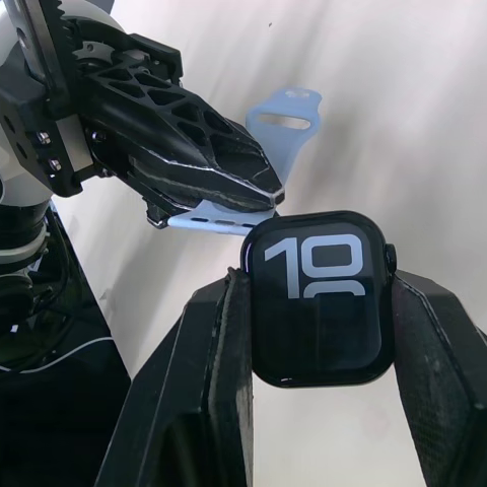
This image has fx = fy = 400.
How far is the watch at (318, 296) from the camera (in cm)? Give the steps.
True size ≈ 4.0 cm
Edge pixels: (314, 214), (323, 385)
Size in pixels = sqrt((323 - 314)^2 + (385 - 214)^2) = 171 px
Depth = focal length * true size / size in pixels = 400 * 4.0 / 171 = 9.4 cm
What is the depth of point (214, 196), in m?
0.11
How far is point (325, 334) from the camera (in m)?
0.09
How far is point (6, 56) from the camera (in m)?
0.13
